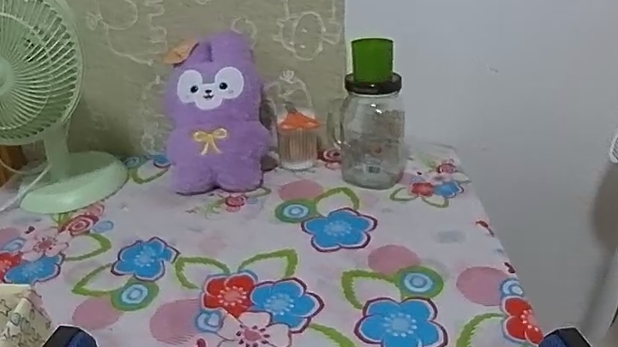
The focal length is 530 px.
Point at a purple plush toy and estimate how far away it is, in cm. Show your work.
Location: (217, 146)
Edge pixels: (167, 114), (259, 110)
Size in pixels = sqrt((259 - 167)**2 + (114 - 110)**2) = 92 px
Real size ~ 12.4 cm
Distance from the camera = focal length * real size / size in pixels = 530 * 12.4 / 92 = 71.4 cm
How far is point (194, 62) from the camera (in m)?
0.70
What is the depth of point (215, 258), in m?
0.56
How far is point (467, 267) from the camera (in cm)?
51.9
